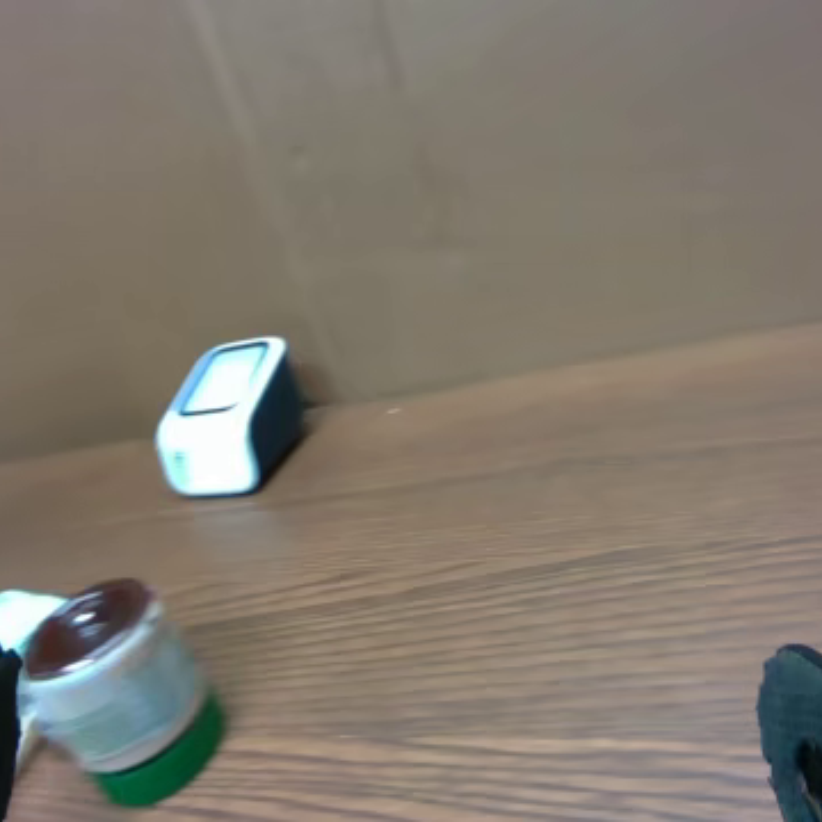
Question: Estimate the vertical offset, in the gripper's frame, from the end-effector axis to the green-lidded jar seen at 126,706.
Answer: Down 176 millimeters

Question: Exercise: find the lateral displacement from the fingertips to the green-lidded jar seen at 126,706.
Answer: Left 121 millimeters

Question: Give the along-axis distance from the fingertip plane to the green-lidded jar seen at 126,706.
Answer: About 161 millimeters

